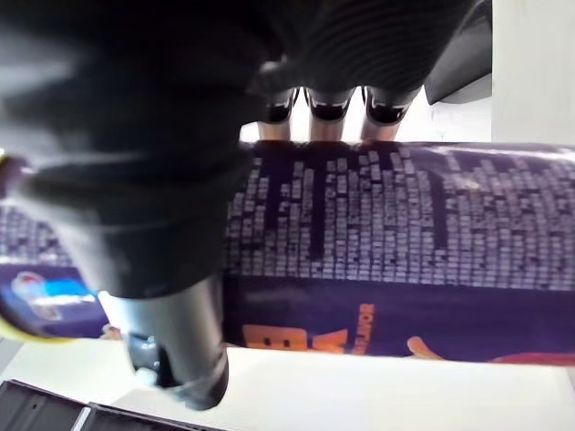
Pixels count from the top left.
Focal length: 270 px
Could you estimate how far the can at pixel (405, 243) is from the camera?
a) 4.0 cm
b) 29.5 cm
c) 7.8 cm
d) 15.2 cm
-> c) 7.8 cm
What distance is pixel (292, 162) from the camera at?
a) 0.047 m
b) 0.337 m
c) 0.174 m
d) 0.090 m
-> d) 0.090 m
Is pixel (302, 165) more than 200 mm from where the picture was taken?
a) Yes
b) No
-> b) No
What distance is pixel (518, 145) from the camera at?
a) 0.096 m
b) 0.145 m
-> a) 0.096 m
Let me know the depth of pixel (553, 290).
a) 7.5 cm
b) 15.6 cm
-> a) 7.5 cm
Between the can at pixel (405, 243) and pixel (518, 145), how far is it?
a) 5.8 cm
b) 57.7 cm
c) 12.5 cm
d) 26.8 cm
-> a) 5.8 cm
